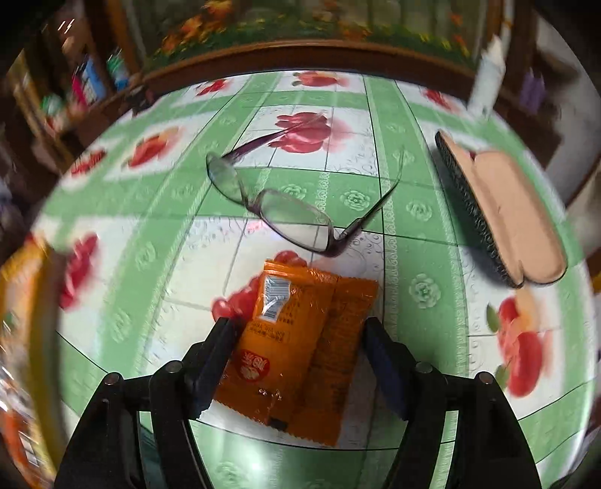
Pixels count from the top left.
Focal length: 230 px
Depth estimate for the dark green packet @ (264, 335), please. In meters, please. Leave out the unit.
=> No dark green packet in this image
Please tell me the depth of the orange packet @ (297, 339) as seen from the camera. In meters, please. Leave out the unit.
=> 0.108
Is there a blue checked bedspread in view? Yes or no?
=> No
